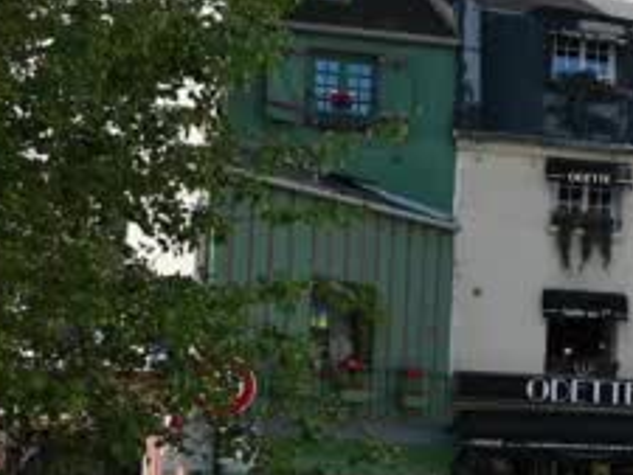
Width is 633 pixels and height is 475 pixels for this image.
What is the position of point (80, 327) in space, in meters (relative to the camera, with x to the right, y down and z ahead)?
(-1.16, 0.45, 8.55)

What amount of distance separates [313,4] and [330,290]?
17.0m

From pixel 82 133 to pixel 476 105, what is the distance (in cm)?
1911

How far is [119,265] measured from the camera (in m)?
8.69

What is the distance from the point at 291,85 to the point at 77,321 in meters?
17.3

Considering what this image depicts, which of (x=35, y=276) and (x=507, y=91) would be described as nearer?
(x=35, y=276)

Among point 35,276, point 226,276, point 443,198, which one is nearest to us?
point 35,276

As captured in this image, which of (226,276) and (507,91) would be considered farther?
(507,91)

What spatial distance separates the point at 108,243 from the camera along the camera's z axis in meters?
8.58

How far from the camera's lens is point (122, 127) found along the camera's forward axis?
326 inches

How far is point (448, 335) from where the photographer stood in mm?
25960

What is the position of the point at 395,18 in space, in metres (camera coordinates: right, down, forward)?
(1.22, -3.38, 26.52)

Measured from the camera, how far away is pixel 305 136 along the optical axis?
25.2 m

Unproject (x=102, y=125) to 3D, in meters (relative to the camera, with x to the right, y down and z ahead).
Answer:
(-0.99, -0.52, 8.12)

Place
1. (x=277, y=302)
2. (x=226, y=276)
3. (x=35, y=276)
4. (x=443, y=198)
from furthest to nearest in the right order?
(x=443, y=198)
(x=226, y=276)
(x=277, y=302)
(x=35, y=276)

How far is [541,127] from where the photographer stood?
27075 mm

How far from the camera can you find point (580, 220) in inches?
1055

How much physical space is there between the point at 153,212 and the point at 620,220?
18.9 metres

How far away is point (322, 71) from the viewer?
84.0 feet

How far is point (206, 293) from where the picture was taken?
9015 millimetres

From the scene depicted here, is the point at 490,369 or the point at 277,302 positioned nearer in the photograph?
the point at 277,302

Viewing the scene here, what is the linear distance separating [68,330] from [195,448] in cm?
285

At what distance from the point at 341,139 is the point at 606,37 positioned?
18.4 meters
